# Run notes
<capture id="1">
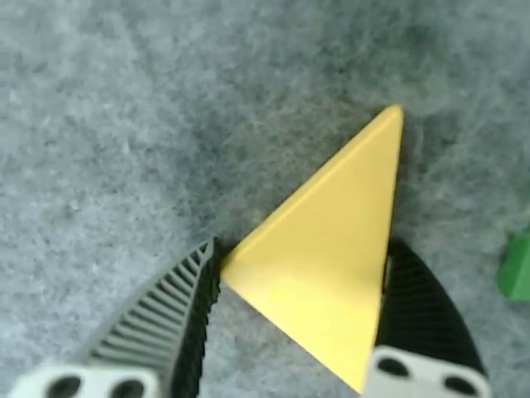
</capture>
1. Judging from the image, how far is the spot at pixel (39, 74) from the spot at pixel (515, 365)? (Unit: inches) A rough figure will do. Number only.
7
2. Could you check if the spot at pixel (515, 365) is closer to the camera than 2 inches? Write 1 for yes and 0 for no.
0
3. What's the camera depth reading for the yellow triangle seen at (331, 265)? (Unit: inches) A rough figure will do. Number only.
4
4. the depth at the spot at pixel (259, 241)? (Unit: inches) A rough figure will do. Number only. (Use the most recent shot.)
4
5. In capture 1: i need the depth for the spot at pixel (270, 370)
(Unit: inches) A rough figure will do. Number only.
5
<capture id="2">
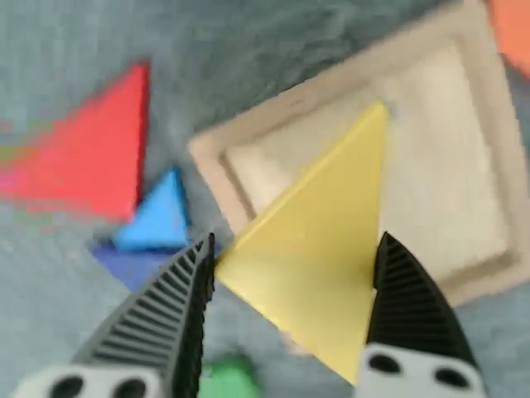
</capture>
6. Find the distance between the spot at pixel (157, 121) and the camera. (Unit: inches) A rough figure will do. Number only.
7
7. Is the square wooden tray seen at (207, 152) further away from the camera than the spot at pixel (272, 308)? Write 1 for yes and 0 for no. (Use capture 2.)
1
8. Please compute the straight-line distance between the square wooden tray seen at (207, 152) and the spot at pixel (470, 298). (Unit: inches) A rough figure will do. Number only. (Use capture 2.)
6
